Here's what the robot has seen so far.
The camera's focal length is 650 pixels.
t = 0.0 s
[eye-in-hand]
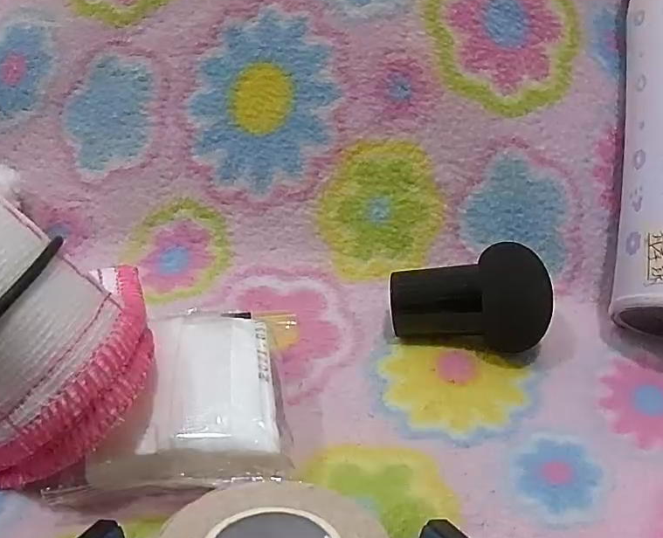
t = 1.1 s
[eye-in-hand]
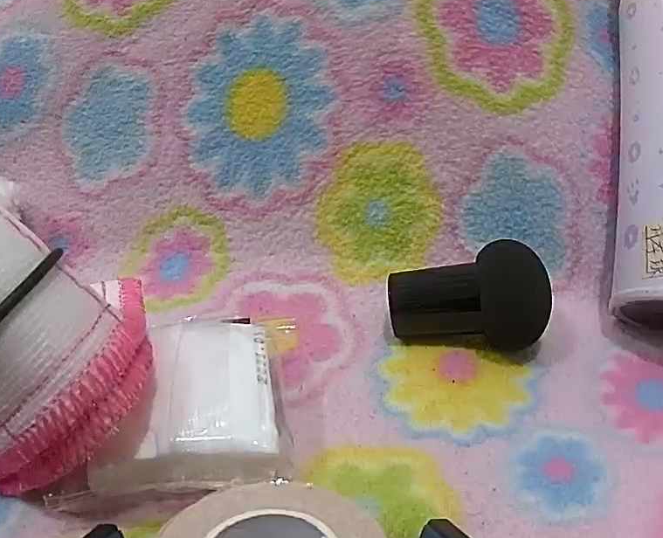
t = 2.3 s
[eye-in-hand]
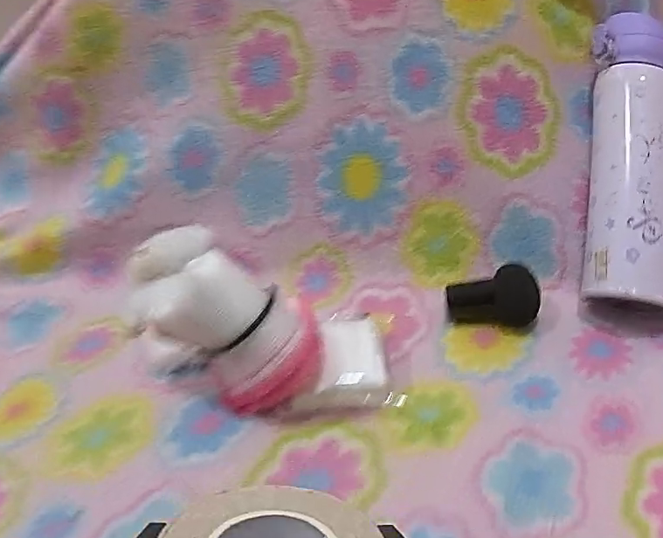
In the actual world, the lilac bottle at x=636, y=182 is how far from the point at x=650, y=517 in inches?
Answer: 7.5 in
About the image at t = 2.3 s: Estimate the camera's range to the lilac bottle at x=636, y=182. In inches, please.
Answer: 13.7 in
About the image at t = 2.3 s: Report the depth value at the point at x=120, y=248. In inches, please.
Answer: 18.7 in
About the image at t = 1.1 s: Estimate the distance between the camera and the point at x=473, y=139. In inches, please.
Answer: 10.1 in
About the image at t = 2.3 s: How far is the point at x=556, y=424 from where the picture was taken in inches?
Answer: 12.1 in
